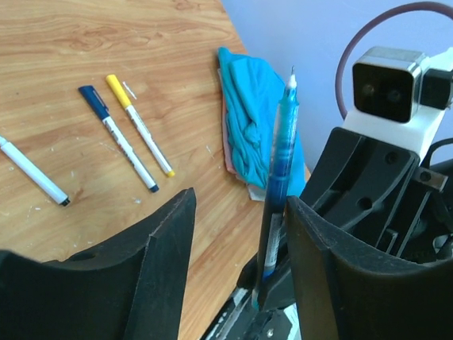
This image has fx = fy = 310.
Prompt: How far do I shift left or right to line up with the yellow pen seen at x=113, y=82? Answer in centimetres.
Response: 15.5 cm to the left

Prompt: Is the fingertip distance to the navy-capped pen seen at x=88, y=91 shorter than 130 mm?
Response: no

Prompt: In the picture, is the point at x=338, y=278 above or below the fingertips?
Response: below

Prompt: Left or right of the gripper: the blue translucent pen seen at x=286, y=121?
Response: right

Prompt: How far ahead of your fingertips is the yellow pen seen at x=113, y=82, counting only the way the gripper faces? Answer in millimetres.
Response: 220 mm

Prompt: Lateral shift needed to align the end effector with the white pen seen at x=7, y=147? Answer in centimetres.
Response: 19.7 cm to the left

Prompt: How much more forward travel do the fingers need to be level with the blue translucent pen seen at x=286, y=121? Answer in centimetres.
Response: 1.0 cm

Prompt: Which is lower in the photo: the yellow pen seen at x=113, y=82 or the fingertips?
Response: the fingertips

